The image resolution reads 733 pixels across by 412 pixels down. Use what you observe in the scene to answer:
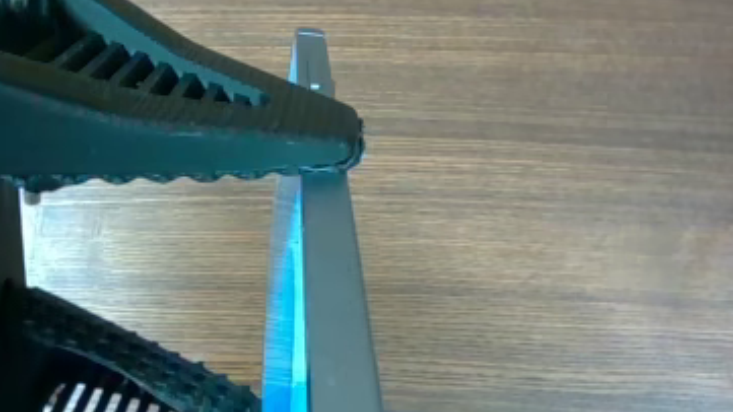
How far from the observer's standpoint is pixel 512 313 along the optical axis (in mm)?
398

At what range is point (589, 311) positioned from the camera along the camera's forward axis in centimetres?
40.4

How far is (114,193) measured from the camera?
39.6 cm

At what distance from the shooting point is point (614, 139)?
44.4 cm

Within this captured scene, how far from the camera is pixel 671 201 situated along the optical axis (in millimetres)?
434

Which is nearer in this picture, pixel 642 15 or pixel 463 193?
pixel 463 193

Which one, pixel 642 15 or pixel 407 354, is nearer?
pixel 407 354

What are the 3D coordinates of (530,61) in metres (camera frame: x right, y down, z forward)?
(0.108, -0.097, 0.458)

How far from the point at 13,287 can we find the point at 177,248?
22.9cm

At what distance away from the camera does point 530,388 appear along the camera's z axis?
0.385 m

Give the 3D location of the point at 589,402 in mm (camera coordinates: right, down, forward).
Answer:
(122, 109, 386)

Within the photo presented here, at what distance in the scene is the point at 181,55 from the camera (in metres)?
0.113

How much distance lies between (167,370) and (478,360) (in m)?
0.265

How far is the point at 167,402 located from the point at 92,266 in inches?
10.45

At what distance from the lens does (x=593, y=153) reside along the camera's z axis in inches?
17.29

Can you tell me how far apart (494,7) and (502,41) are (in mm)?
28

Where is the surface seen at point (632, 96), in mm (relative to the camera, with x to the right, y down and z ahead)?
(172, -72, 457)

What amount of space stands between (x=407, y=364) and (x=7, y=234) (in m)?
0.268

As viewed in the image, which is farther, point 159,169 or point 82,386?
point 82,386

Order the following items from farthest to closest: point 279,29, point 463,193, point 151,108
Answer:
point 279,29, point 463,193, point 151,108

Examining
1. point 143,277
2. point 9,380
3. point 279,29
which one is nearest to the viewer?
point 9,380

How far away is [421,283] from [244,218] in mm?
113

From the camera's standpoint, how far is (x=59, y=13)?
116 mm
